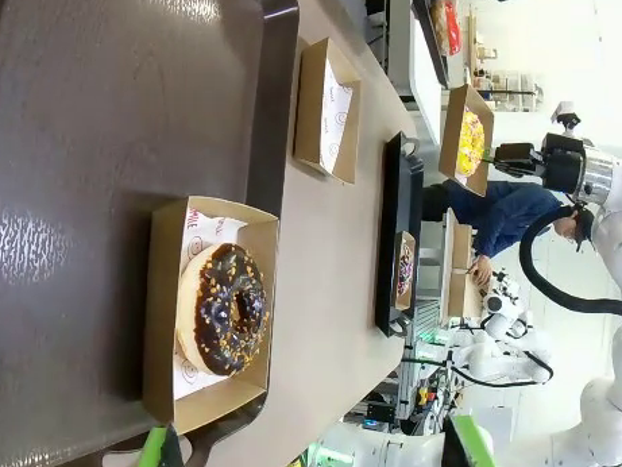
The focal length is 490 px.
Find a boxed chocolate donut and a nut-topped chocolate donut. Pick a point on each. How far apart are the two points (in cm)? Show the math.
Boxed chocolate donut: pixel (188, 394), depth ≈ 32.7 cm
Nut-topped chocolate donut: pixel (220, 293), depth ≈ 32.4 cm
Offset across the image ≈ 7.6 cm
Depth offset = 32.7 − 32.4 = 0.3 cm
Total distance = √(offset across the image² + depth offset²) = √(7.6² + 0.3²) = 7.6 cm
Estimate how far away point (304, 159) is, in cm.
50.2
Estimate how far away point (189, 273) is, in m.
0.310
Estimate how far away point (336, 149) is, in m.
0.609
